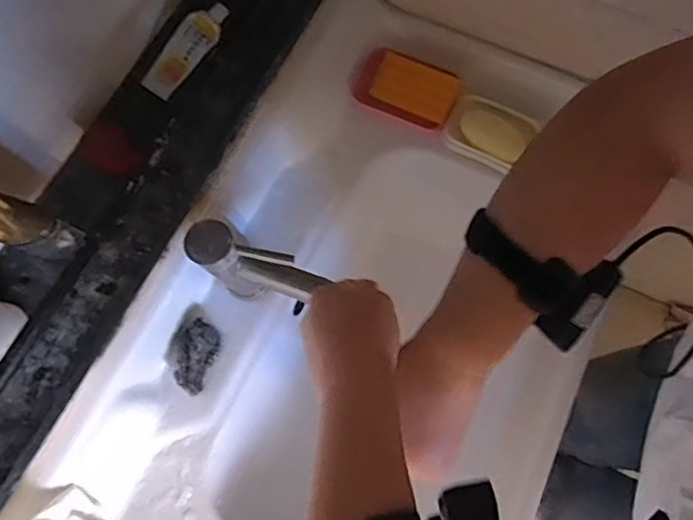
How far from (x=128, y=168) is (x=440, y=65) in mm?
481

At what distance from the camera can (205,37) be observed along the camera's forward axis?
46.0 cm

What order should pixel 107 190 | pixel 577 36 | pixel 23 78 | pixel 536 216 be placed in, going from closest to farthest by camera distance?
pixel 536 216 < pixel 23 78 < pixel 107 190 < pixel 577 36

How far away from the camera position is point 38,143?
0.426 meters

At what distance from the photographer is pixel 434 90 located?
0.738 m

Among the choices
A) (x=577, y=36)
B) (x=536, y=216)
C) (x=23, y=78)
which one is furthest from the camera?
(x=577, y=36)

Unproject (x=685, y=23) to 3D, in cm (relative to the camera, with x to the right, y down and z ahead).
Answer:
(35.5, -24.7, 54.8)

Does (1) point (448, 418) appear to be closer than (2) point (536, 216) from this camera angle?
No

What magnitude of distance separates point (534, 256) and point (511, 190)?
4.4 cm

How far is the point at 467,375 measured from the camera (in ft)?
1.345

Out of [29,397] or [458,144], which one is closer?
[29,397]

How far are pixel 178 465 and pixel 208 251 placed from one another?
274mm

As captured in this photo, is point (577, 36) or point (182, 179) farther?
point (577, 36)

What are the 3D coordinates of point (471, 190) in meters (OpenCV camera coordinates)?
(0.166, -0.092, 0.746)

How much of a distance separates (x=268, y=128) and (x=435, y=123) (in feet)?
0.708

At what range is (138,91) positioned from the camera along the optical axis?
1.504 ft

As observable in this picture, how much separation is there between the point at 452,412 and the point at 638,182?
0.197 m

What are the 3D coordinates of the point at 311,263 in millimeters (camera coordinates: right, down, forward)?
(-41, 1, 757)

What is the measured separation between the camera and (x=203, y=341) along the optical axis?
0.704 metres

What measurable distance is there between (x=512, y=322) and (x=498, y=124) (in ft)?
1.319

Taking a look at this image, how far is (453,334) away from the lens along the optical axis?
0.406m

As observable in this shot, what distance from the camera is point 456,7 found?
0.703m

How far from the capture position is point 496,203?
35.7 cm
